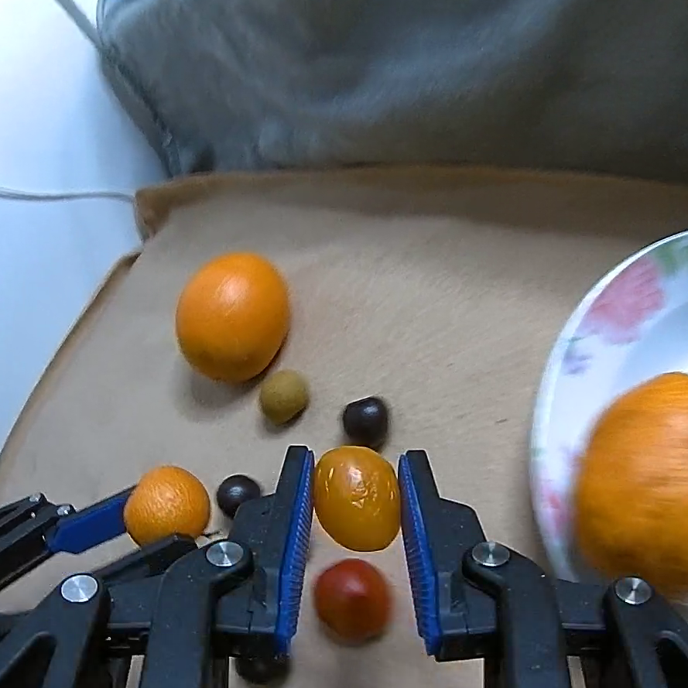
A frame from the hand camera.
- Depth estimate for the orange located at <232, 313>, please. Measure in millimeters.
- 243 millimeters
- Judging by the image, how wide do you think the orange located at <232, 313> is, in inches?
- 2.5 inches
